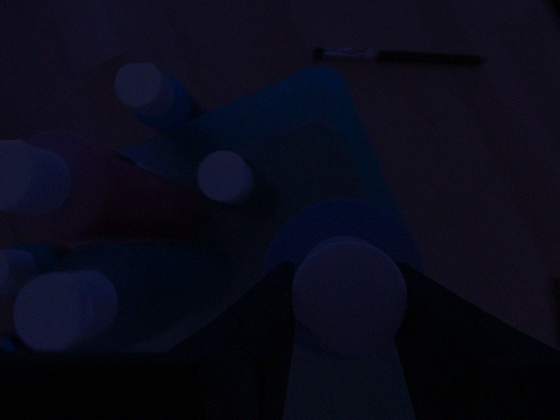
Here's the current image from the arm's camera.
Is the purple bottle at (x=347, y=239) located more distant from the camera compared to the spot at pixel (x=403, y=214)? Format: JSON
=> {"answer": false}
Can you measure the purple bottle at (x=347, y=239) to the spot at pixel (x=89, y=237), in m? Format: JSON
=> {"answer_m": 0.134}
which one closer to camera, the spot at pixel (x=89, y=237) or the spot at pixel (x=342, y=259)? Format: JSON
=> {"answer": "spot at pixel (x=342, y=259)"}
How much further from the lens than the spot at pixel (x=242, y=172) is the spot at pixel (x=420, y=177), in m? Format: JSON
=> {"answer_m": 0.085}
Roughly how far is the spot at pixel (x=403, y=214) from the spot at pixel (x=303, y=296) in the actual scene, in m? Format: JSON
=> {"answer_m": 0.217}
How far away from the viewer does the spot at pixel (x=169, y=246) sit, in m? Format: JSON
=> {"answer_m": 0.222}
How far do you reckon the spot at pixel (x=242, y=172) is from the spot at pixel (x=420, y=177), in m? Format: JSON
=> {"answer_m": 0.153}
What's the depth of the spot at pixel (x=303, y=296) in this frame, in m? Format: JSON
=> {"answer_m": 0.085}
